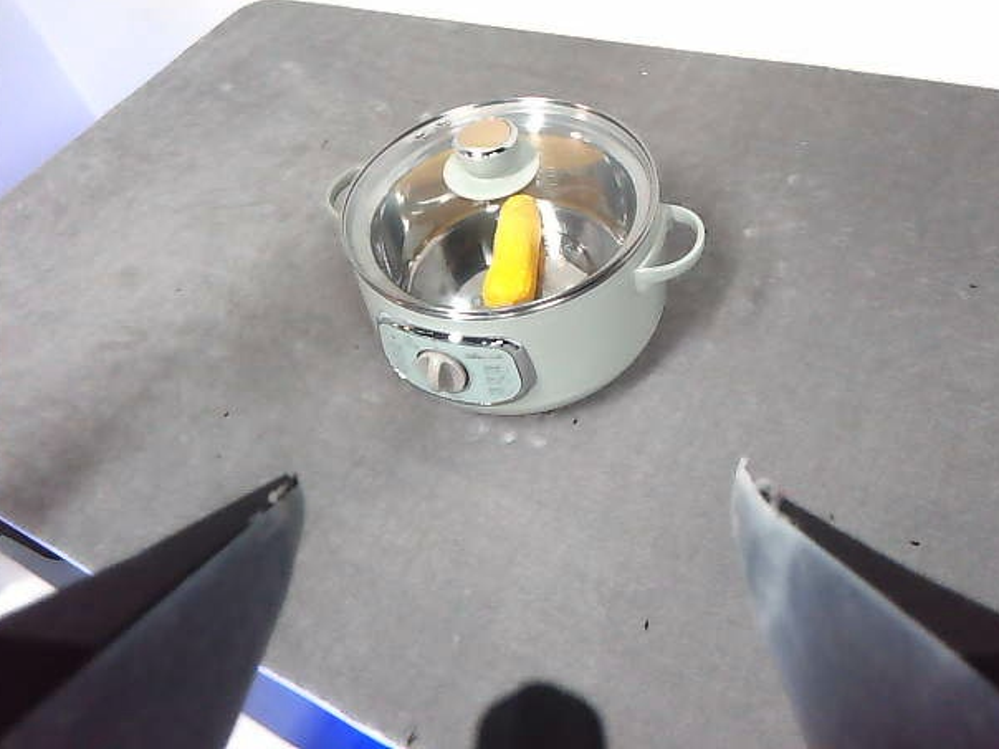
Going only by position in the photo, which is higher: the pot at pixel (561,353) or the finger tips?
the pot at pixel (561,353)

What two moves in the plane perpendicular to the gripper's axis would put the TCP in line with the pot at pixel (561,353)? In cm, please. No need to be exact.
2 cm right, 12 cm down

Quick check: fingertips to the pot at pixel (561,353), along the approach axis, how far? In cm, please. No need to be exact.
~37 cm

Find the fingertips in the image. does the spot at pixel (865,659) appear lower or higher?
lower

